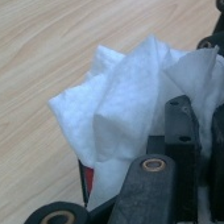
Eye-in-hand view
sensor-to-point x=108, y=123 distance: 8.8 cm
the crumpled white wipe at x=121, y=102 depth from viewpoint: 8.8 cm
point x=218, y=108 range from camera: 8.0 cm
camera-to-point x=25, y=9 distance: 31.0 cm
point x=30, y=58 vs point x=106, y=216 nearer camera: point x=106, y=216
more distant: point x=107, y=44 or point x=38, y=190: point x=107, y=44
